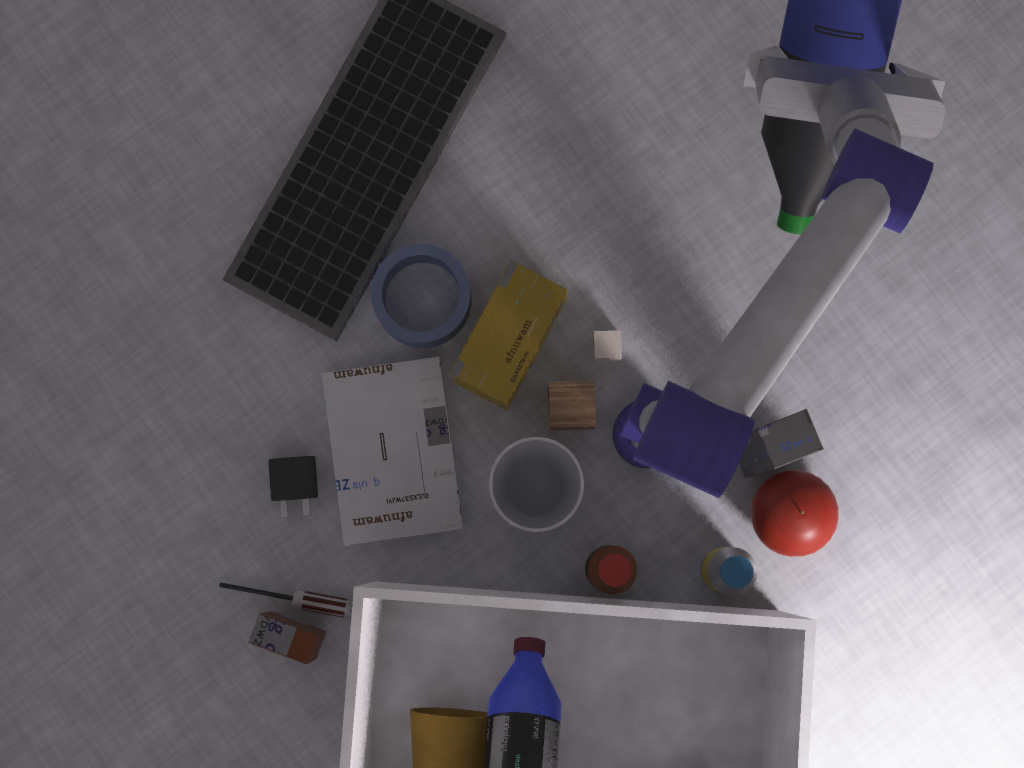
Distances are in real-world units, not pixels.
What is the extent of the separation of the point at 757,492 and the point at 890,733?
0.898 ft

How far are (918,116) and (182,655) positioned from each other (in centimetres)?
89.0

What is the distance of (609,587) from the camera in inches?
63.07

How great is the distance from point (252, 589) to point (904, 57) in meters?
0.848

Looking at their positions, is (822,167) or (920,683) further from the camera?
(920,683)

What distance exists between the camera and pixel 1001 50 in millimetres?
1755

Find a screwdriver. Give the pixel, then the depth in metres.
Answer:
(305, 600), 1.690 metres

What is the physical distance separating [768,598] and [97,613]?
0.665 meters

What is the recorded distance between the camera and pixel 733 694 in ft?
5.554

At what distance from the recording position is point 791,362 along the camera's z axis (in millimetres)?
1726

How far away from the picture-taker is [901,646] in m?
1.699

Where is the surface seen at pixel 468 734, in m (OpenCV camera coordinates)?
(-0.041, 0.329, 1.615)

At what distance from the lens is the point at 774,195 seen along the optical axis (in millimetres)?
1742

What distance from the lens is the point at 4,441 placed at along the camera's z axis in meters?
1.723

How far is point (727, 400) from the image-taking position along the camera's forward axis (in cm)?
102.3

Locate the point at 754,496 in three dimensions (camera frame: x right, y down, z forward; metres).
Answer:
(0.236, 0.109, 1.676)

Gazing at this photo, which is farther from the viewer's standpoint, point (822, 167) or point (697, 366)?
point (697, 366)

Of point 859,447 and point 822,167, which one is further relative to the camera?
point 859,447
